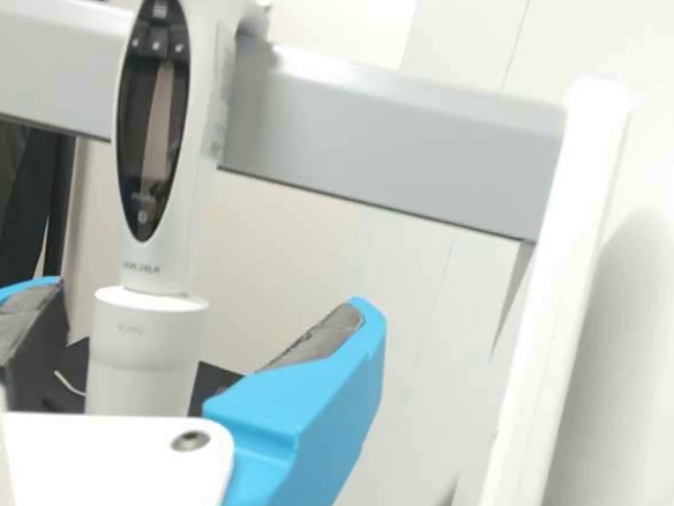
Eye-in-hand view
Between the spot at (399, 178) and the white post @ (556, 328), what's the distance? 7.5 cm
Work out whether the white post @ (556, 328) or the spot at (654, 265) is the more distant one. the spot at (654, 265)
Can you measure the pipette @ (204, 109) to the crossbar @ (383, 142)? 6.2 cm
